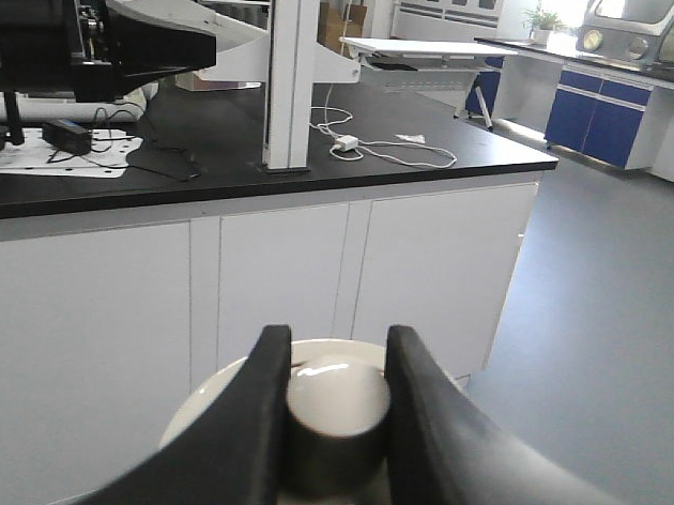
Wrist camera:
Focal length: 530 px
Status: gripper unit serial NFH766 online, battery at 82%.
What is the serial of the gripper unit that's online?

The gripper unit's serial is NFH766.

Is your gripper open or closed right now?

My gripper looks partly open, with a gap between its two dark fingers.

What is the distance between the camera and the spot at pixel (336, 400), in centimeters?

10.0 cm

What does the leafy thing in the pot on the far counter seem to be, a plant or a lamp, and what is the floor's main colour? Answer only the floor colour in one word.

Grey

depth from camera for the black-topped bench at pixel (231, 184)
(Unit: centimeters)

99.9 cm

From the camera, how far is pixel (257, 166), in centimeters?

110.1 cm

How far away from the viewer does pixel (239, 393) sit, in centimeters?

9.0 cm

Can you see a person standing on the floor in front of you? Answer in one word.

No

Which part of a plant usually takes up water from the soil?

The roots

